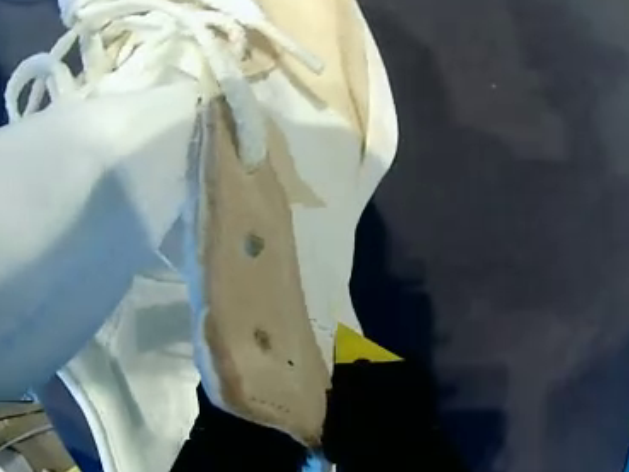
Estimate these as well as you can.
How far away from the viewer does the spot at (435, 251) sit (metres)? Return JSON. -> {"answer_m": 0.245}
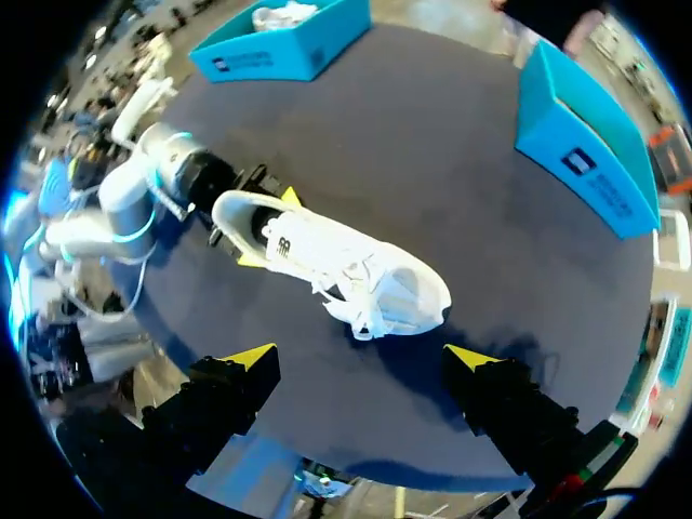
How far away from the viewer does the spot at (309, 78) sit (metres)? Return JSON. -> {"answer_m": 0.331}
